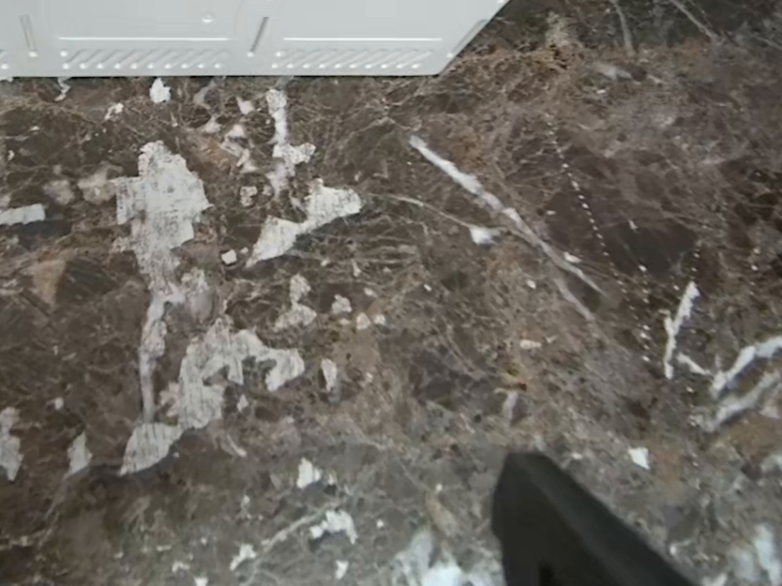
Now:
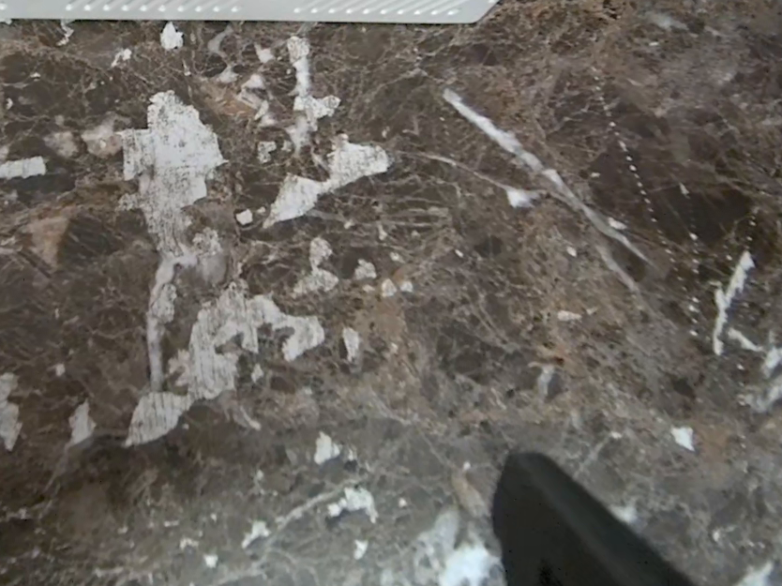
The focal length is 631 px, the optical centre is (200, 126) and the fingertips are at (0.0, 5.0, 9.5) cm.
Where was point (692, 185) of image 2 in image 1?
[640, 221]
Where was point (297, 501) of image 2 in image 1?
[281, 524]
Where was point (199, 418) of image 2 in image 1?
[188, 447]
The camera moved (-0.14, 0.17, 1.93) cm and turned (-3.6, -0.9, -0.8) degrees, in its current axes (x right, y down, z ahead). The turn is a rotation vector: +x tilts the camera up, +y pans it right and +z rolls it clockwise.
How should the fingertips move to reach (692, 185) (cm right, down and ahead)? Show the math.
In image 1: (640, 221)
Lens distortion: small
Corrected for the turn = (640, 221) rotated by (3.6, 0.9, 0.8) degrees = (650, 188)
Parallax in x = 650 − 692 = -42 px
Pixels from centre = 650 − 200 = 450 px
Depth = (focal length × move right − pixels from centre × move ahead) ÷ parallax = (631 × (-0.14) − 450 × 1.93) ÷ (-42) = (-88.34 − 868.5) ÷ (-42) = -956.84 ÷ (-42) = 22.8 cm
Right of the camera ≈ 17.9 cm
Down from the camera ≈ 2.0 cm
From the fingertips = (right, down, depth) − fingertips = (17.9, 2.0, 22.8) − (0.0, 5.0, 9.5) = (17.9, -3.0, 13.3) cm
Would the fingertips close on that exact spot? no
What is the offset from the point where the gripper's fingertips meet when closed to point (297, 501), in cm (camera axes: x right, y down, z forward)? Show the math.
In image 1: (281, 524)
Lens distortion: small
Corrected for the turn = (281, 524) rotated by (3.6, 0.9, 0.8) degrees = (283, 472)
Parallax in y = 472 − 501 = -29 px
Pixels from centre = 472 − 126 = 346 px
Depth = (focal length × move down − pixels from centre × move ahead) ÷ parallax = (631 × 0.17 − 346 × 1.93) ÷ (-29) = (107.27 − 667.78) ÷ (-29) = -560.51 ÷ (-29) = 19.3 cm
Right of the camera ≈ 3.0 cm
Down from the camera ≈ 10.8 cm
From the fingertips = (right, down, depth) − fingertips = (3.0, 10.8, 19.3) − (0.0, 5.0, 9.5) = (3.0, 5.8, 9.8) cm
Would the fingertips close on that exact spot? no
